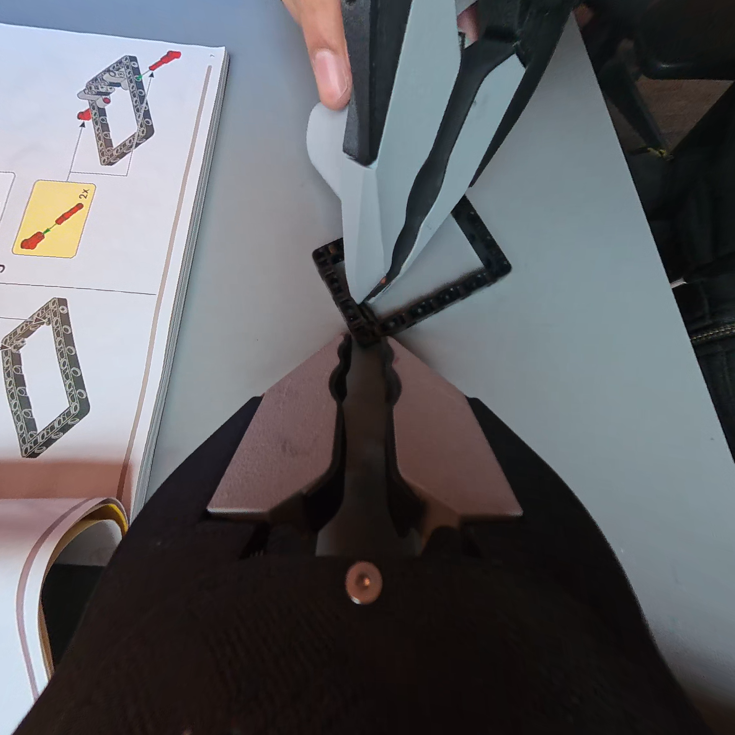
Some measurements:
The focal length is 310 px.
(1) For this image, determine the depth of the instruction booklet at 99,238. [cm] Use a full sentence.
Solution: The instruction booklet at 99,238 sits 15.4 cm from the camera.
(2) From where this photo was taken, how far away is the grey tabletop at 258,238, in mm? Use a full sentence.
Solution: In this image, the depth of the grey tabletop at 258,238 is roughly 162 mm.
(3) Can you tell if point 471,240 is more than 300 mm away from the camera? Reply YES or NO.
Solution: NO
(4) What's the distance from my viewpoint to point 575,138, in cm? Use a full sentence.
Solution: Point 575,138 appears at a camera distance of 18.3 cm.
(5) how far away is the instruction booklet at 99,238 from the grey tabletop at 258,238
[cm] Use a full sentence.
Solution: Going straight from the grey tabletop at 258,238 to the instruction booklet at 99,238 covers 7.7 cm.
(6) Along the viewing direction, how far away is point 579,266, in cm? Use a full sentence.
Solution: The z-distance from the camera to point 579,266 is 16.8 cm.
